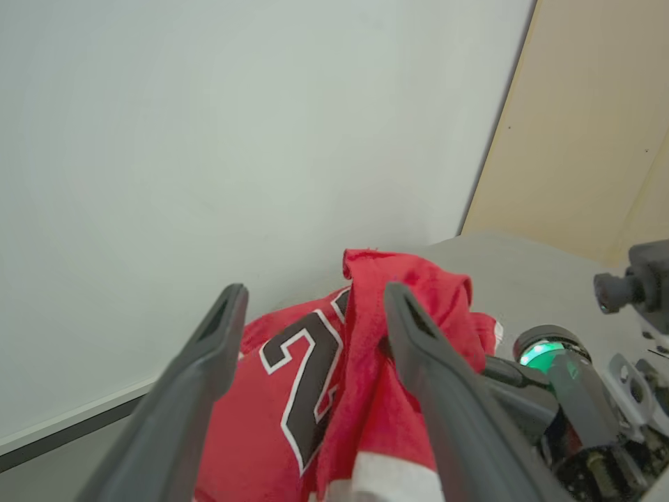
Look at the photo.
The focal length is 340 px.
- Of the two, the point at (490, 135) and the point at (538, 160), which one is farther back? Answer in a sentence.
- Comparing the point at (490, 135) with the point at (538, 160), the object at greater depth is the point at (490, 135).
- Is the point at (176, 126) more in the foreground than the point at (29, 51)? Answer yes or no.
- no
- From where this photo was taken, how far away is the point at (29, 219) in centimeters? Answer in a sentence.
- The z-distance from the camera to the point at (29, 219) is 44.2cm.
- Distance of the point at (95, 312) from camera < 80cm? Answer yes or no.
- yes
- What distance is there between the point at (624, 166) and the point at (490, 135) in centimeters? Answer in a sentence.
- The distance separating the point at (624, 166) and the point at (490, 135) is roughly 60.7cm.
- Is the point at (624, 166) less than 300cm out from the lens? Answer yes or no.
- yes
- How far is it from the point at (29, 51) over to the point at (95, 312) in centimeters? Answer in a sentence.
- The segment joining the point at (29, 51) and the point at (95, 312) has a length of 39.4cm.
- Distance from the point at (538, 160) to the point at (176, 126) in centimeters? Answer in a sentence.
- Measured point to point, the point at (176, 126) and the point at (538, 160) are 119.7cm apart.
